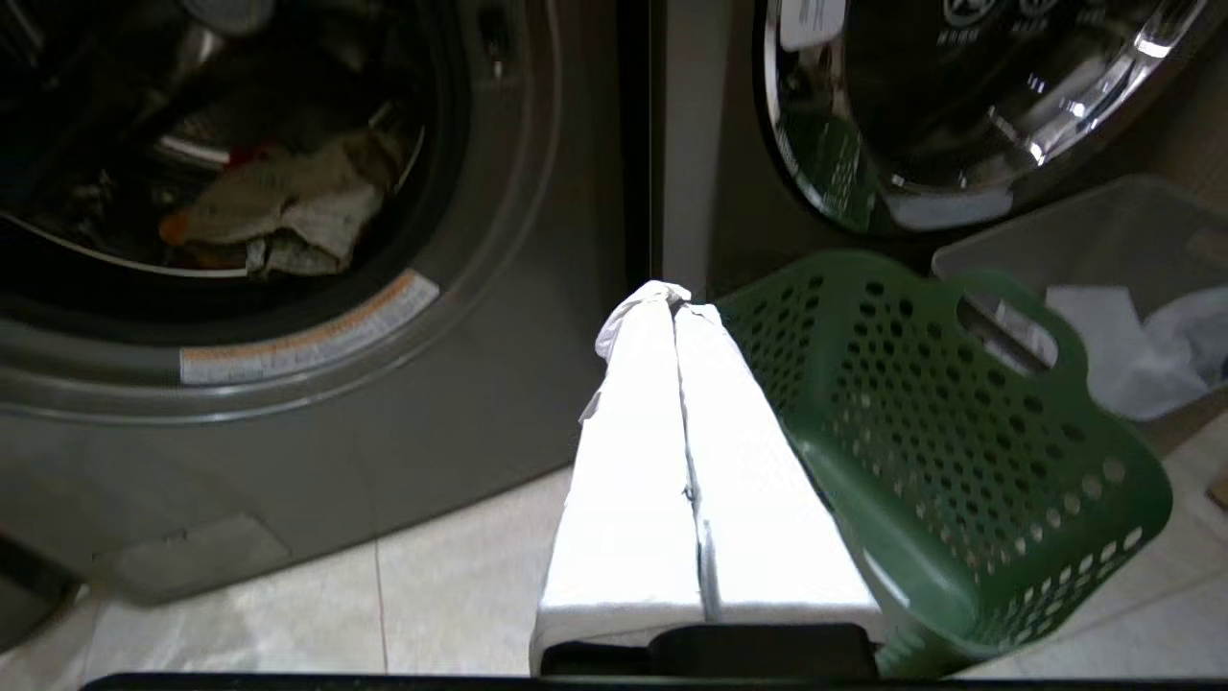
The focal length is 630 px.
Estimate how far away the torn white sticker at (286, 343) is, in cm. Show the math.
True size ≈ 22.8 cm
Opposite edges: (182, 380), (439, 291)
Size in pixels = sqrt((439 - 182)^2 + (380 - 291)^2) = 272 px
Depth = focal length * true size / size in pixels = 630 * 22.8 / 272 = 52.8 cm
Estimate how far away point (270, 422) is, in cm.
57.8
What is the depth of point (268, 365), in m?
0.554
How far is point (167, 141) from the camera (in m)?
0.800
